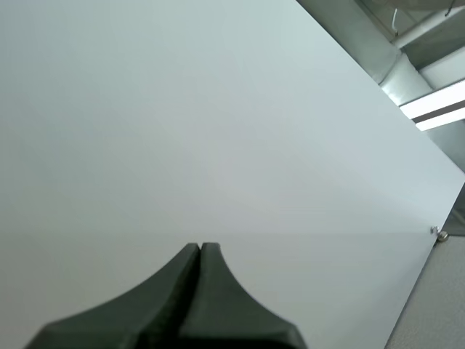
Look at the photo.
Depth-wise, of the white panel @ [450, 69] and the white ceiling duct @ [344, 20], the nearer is the white ceiling duct.
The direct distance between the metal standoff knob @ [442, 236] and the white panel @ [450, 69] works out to 1.138 m.
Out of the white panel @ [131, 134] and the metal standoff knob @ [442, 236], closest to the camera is the white panel.
